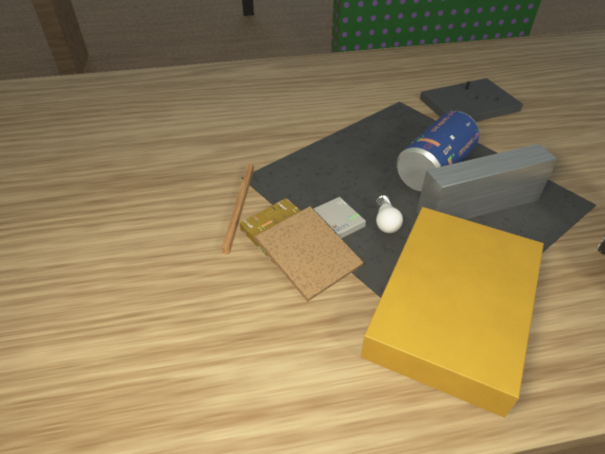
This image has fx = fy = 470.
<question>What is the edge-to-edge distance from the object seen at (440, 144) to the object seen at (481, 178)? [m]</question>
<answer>0.01</answer>
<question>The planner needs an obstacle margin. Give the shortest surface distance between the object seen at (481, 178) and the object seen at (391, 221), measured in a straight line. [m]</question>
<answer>0.03</answer>
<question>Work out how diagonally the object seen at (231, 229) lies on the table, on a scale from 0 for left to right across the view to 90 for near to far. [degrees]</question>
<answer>84</answer>
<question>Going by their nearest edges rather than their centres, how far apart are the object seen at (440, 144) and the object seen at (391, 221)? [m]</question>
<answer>0.05</answer>
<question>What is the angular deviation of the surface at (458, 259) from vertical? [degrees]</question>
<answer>90</answer>
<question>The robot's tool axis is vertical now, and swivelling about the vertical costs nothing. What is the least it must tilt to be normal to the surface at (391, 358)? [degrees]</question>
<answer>90</answer>
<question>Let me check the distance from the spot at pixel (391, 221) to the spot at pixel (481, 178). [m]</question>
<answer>0.12</answer>
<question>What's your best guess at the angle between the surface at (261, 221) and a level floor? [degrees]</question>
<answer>0</answer>
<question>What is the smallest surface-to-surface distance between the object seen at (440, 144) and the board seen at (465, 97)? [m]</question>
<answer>0.06</answer>
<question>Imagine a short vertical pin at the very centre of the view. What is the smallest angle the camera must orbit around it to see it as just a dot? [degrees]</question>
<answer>45</answer>
